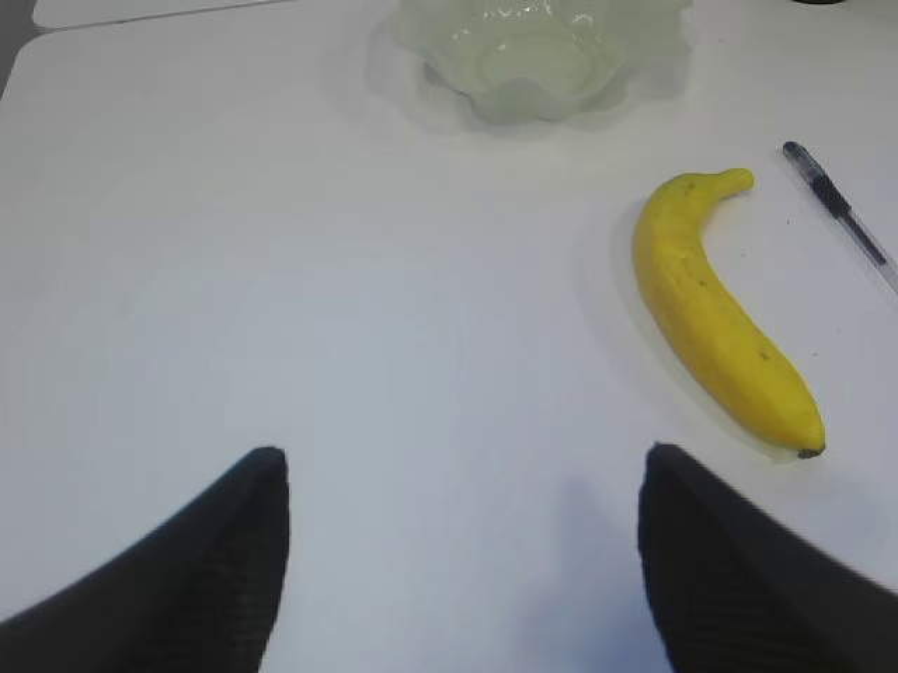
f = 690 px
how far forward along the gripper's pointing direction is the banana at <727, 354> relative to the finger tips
220 millimeters.
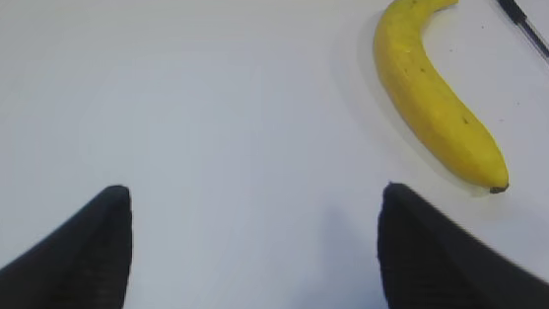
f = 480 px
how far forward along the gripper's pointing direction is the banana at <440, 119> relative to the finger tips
220 millimeters.
